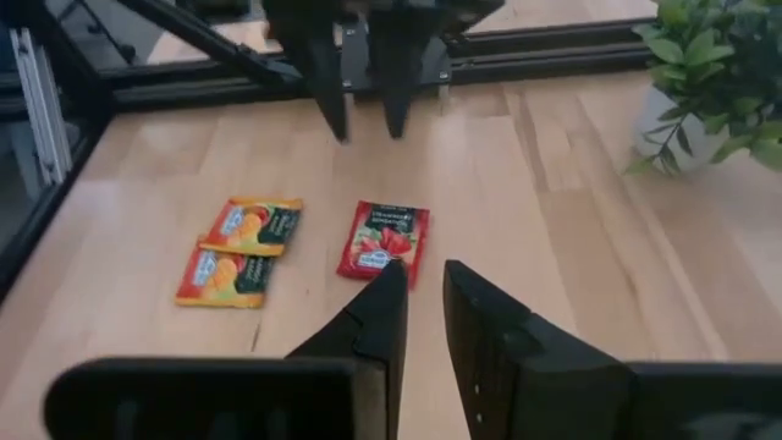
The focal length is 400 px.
- Shifting the red sachet seen at <389, 227> which way, right or left in the camera view, would widen the horizontal gap between it and the orange tea sachet seen at <253, 226>?
- Right.
- Panning a tight window horizontally from the red sachet seen at <389, 227> toward the orange tea sachet seen at <253, 226>: is that a pan to the right or left?
- Left.
